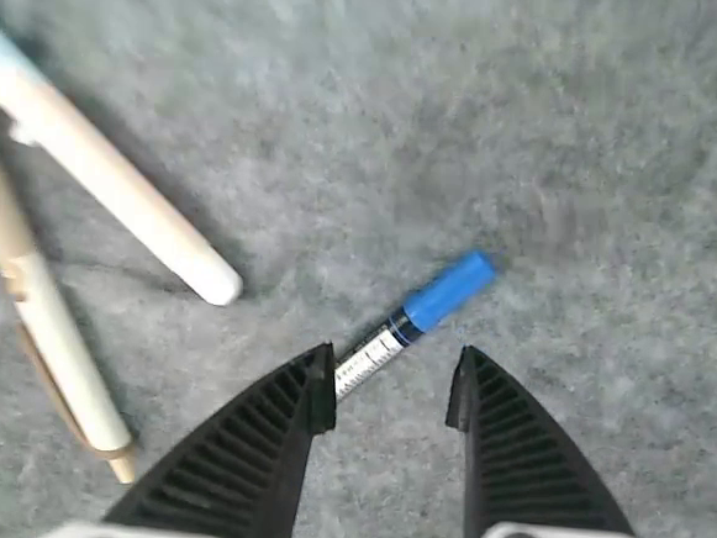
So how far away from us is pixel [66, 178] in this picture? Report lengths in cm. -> around 15.8 cm
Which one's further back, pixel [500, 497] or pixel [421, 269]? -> pixel [421, 269]
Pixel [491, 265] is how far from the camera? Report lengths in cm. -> around 15.1 cm
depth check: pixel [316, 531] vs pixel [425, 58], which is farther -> pixel [316, 531]
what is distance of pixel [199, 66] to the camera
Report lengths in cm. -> around 14.6 cm
